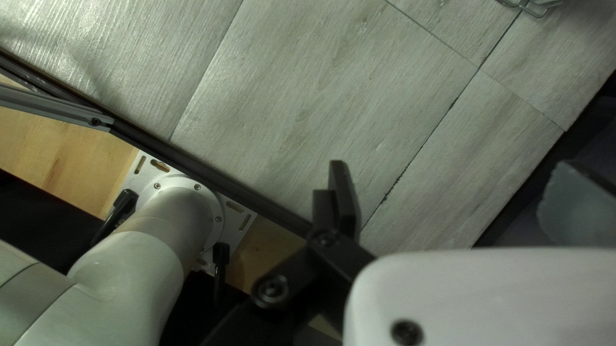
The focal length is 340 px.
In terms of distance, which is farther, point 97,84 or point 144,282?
point 97,84

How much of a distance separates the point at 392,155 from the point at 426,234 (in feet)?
0.454

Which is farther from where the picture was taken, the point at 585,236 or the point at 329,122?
the point at 329,122

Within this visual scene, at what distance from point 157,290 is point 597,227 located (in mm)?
292

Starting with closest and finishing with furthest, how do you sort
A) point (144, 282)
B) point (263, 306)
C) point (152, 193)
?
1. point (263, 306)
2. point (144, 282)
3. point (152, 193)

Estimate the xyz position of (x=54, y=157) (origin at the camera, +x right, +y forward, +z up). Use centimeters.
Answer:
(-34.8, 48.1, 1.9)

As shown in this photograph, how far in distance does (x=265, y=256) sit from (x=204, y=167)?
16.4cm

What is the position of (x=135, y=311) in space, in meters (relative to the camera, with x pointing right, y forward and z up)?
(-0.125, 0.256, -0.105)

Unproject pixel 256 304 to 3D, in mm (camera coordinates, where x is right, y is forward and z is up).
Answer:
(-13, 95, -37)

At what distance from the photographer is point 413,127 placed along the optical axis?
482 millimetres

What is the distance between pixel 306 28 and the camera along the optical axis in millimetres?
444

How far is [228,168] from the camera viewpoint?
0.493 m

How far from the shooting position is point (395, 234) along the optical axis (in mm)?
528

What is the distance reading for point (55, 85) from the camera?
44.9 cm

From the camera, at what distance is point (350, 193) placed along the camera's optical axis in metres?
0.123

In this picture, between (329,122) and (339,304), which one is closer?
(339,304)

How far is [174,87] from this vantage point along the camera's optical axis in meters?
0.460

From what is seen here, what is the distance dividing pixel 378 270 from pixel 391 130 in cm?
42.4

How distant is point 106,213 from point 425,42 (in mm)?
506

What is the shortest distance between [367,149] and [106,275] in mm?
346

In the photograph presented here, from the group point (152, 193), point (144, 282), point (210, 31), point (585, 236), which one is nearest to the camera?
point (585, 236)

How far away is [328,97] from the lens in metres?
0.469

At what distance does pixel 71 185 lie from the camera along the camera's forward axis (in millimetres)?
494
